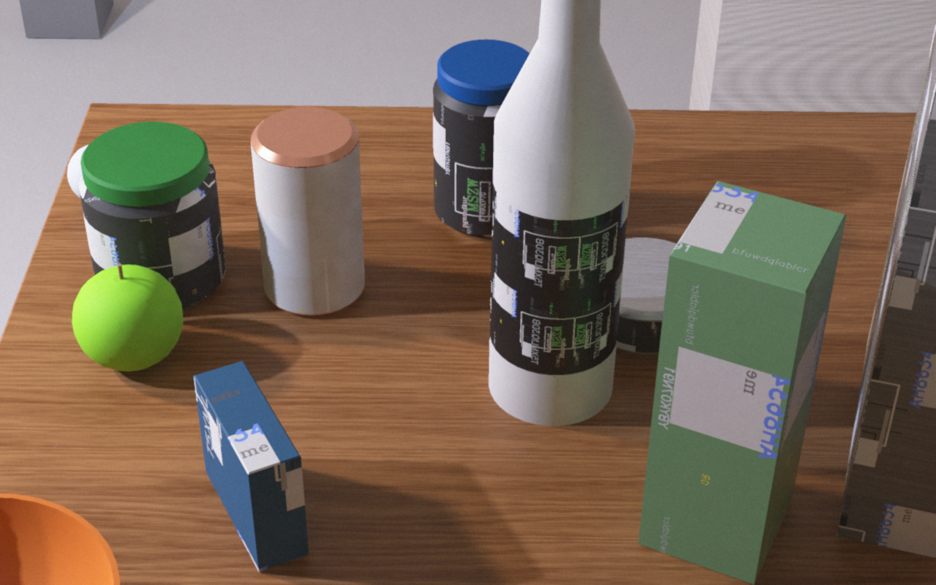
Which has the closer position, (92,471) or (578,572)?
(578,572)

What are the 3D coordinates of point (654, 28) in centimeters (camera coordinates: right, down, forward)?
(35.1, -49.5, 294.4)

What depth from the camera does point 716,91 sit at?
224.1 cm

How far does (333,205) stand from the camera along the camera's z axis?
3.145 ft

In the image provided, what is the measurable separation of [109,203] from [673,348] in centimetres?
38.5

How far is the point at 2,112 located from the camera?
105.93 inches

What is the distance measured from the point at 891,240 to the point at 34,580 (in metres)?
0.508

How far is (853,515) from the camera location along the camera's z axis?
2.787 feet

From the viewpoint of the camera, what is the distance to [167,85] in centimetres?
276.8

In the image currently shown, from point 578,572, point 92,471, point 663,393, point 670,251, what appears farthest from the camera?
point 670,251

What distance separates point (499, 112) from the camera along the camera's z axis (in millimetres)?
844

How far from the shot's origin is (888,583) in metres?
0.836

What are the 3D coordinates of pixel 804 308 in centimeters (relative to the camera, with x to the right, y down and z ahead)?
(15.5, 0.8, 72.2)

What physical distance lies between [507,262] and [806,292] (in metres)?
0.209

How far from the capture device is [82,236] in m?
1.078

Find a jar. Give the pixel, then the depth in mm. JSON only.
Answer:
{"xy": [154, 205], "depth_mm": 961}

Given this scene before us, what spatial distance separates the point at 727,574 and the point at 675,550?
1.18 inches
